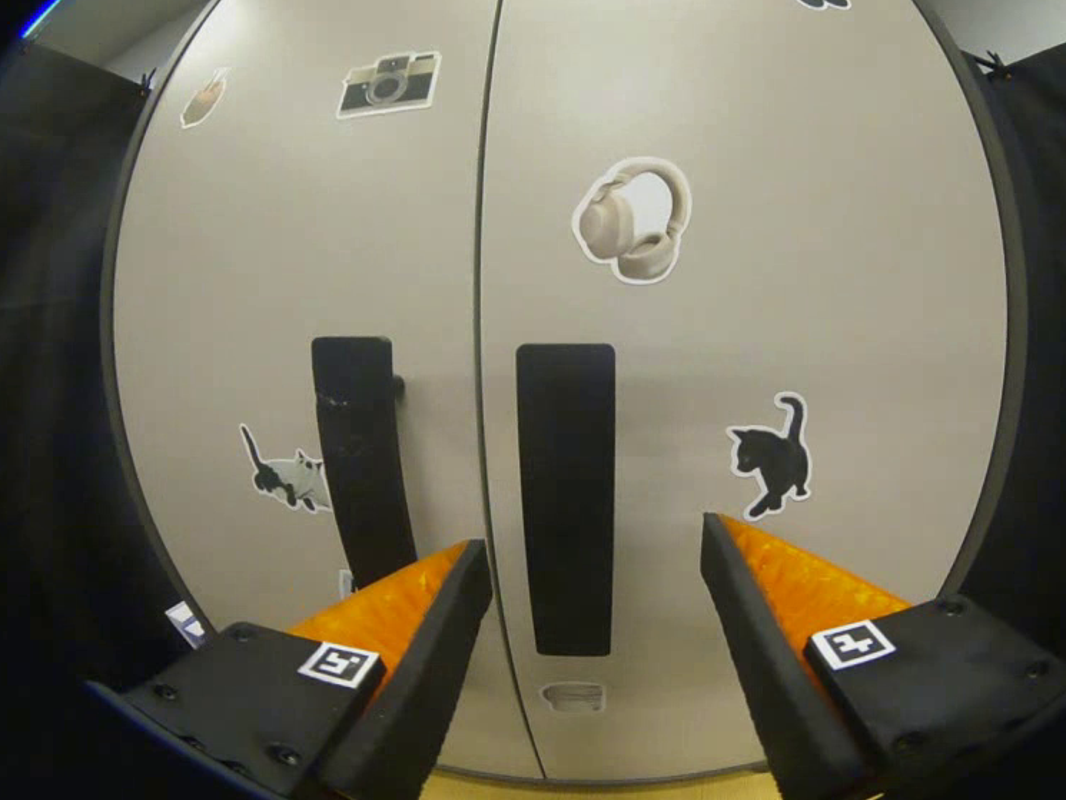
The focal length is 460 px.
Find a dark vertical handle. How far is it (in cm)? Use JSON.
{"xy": [563, 375], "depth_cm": 14.5}
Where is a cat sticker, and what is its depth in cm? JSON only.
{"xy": [767, 450], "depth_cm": 18.0}
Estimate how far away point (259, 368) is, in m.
0.187
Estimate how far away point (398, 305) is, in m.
0.183
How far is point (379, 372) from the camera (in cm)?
13.8
